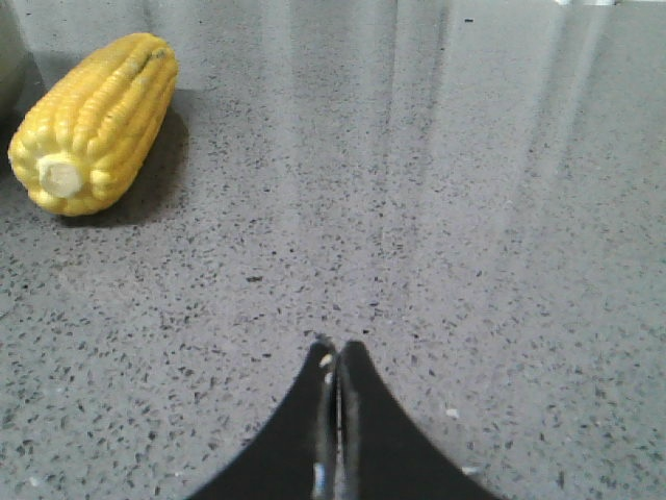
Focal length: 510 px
What's the depth to the corn?
(A) 12.0 centimetres (B) 20.0 centimetres
(B)

What's the horizontal offset of the corn from the tool tip in this view?
(A) 9.9 centimetres to the right (B) 9.9 centimetres to the left
(B)

How big a vertical shift, in the gripper's frame, aims the gripper at the corn?
(A) 3.5 centimetres up (B) 3.5 centimetres down
(A)

